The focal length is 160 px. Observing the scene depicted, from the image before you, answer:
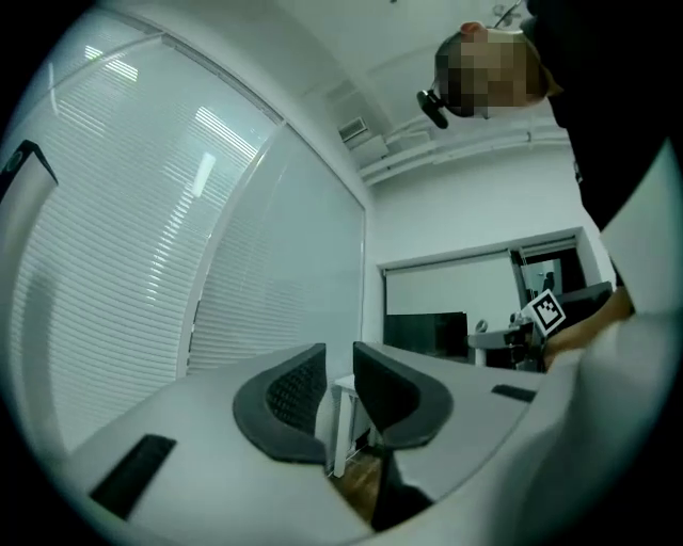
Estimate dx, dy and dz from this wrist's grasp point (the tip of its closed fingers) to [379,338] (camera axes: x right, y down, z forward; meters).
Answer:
(0.378, 0.612, 1.335)

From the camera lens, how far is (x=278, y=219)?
77.7cm

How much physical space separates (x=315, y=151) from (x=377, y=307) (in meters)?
1.470

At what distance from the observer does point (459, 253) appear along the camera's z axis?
124.1 centimetres

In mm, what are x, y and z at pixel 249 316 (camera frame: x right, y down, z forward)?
(-367, 192, 594)

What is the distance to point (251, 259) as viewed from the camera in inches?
25.08

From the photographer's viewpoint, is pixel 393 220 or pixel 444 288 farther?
pixel 393 220

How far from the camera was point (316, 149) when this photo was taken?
108.1cm

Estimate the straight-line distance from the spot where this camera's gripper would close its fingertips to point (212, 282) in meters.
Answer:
0.606

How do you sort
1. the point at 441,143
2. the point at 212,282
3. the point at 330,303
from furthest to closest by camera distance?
the point at 441,143 → the point at 330,303 → the point at 212,282

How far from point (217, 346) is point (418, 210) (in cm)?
191.0

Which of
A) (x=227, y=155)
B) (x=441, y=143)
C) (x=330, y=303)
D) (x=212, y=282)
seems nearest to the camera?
(x=212, y=282)

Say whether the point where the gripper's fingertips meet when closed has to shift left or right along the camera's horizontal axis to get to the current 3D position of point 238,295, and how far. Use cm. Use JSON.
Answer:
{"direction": "left", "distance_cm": 40.5}

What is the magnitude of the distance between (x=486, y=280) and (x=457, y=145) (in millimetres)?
1372

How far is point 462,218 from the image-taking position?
4.113 feet

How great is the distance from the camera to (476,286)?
1142mm

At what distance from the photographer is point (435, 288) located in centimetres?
135.8

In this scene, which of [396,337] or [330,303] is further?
[396,337]

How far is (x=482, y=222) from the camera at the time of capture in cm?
113.1

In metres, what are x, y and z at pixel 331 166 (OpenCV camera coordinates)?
(-0.065, -0.868, 1.224)

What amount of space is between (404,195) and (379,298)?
1.218 metres

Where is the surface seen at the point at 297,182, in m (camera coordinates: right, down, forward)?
(-0.260, -0.540, 0.915)

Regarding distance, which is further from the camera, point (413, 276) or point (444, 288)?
point (413, 276)

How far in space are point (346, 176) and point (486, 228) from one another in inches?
54.40

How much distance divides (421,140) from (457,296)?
65.59 inches

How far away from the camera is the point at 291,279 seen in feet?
2.642

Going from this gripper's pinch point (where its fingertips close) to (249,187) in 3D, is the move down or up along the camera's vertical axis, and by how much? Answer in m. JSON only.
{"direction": "up", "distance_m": 0.440}
